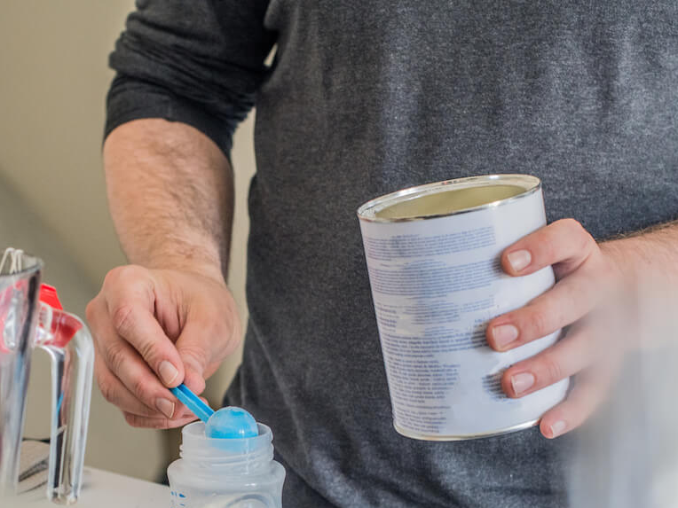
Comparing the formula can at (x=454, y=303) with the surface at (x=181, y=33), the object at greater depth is the surface at (x=181, y=33).
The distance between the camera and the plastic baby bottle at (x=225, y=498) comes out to one hundred twenty-four centimetres.
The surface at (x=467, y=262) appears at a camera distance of one hundred ten centimetres.
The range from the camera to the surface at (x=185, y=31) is one hundred seventy-three centimetres.
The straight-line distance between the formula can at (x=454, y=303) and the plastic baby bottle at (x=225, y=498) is twenty-two centimetres.
